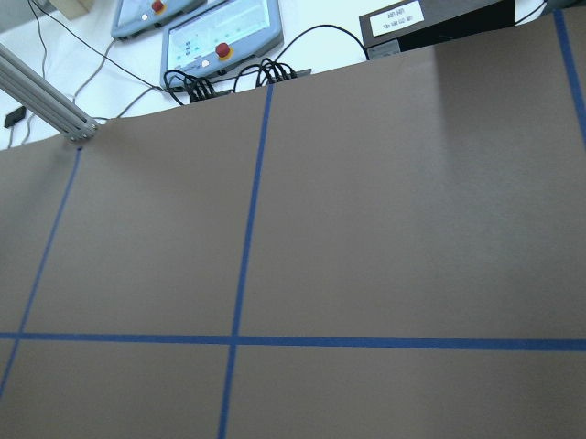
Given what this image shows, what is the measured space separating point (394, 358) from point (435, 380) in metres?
0.043

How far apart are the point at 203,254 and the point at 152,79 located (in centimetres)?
61.8

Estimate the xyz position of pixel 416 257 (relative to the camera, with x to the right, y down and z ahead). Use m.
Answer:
(0.135, 0.043, 0.464)

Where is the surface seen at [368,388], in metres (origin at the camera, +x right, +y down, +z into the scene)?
(0.076, 0.172, 0.425)

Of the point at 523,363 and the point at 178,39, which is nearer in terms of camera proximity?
the point at 523,363

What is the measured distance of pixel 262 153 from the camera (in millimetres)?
625

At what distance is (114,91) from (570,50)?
3.164ft

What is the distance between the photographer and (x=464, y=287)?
430 mm

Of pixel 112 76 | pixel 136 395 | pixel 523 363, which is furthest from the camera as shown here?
pixel 112 76

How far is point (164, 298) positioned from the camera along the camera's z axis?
0.579 meters

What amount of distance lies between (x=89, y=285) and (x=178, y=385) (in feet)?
0.791

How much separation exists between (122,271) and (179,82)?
473 mm

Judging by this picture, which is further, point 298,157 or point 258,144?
point 258,144

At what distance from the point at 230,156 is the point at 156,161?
0.149 m

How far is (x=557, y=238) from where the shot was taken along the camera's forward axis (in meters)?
0.416

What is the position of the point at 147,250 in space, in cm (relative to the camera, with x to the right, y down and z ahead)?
(-21.7, 4.8, 63.1)

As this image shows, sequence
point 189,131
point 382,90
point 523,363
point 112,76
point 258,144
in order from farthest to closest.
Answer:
point 112,76, point 189,131, point 258,144, point 382,90, point 523,363

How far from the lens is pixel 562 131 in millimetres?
462

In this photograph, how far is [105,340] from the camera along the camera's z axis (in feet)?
1.924

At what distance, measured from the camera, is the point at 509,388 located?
0.378m

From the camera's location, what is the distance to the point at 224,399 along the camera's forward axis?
0.480 metres

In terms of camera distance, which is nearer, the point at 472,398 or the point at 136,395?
the point at 472,398

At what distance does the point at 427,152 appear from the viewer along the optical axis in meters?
0.516
